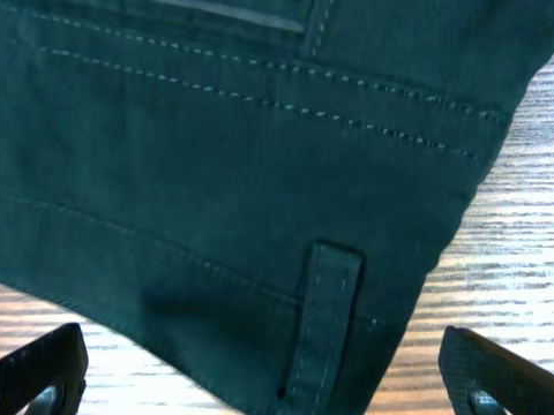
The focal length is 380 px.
Operator: Is the point at [523, 203] more remote from the camera than the point at [53, 309]?
Robot: Nope.
Operator: Has the point at [87, 100] got more than 5 cm of space between it and the camera?
Robot: Yep.
Operator: What's the range from the camera to the point at [96, 310]?
Robot: It's roughly 12.4 cm from the lens.
Operator: Is the point at [91, 171] out past 23 cm from the camera?
Robot: Nope.
Operator: Does the point at [55, 273] fall at a range of less than 7 cm from the camera?
Robot: Nope.
Operator: If I'm looking through this camera, how far away is the point at [515, 206]?
Robot: Around 10.4 cm.
